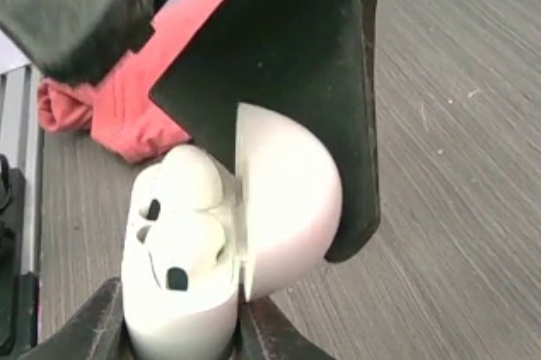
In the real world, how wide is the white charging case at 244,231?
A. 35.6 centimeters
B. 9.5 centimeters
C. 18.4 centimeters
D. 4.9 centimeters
D
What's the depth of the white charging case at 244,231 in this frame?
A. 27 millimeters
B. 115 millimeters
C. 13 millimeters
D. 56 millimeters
B
